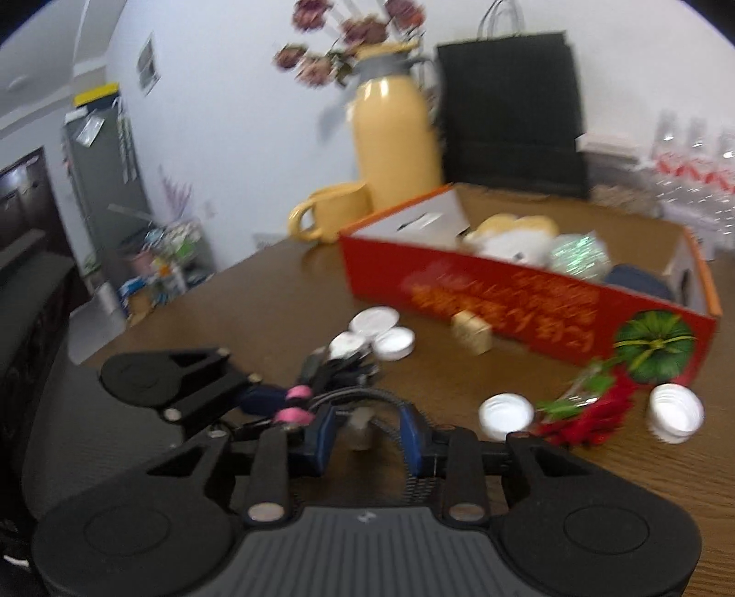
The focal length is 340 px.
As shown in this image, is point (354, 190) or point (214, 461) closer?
point (214, 461)

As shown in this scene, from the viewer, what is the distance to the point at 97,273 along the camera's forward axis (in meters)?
2.427

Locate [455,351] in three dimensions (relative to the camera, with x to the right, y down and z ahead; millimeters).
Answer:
(67, 15, 256)

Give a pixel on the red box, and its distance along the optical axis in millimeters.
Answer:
(506, 298), 230 millimeters

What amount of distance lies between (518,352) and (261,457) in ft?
0.711

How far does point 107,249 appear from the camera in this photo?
6.563 feet

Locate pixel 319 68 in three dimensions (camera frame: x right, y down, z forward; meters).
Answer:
(-0.091, -0.491, 0.495)

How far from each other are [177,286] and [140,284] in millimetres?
578

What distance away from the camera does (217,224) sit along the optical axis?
152.6 centimetres

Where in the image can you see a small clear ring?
[363, 430]

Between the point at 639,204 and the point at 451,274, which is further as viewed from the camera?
the point at 639,204

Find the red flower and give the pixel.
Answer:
[593, 413]

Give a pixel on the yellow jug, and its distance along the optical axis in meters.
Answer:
(395, 142), 0.466 meters

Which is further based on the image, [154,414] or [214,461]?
[154,414]

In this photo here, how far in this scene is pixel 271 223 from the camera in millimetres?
1226

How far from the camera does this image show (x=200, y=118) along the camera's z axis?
117.4 centimetres

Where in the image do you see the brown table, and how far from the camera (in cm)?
[276, 298], 39.4 cm

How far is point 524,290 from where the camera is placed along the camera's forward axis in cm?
21.5

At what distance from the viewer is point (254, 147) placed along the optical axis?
105.7 centimetres

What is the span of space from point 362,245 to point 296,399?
17.1 centimetres

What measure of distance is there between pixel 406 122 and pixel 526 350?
0.396m

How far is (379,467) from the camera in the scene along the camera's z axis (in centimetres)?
18.3

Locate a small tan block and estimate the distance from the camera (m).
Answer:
(473, 330), 0.242 m
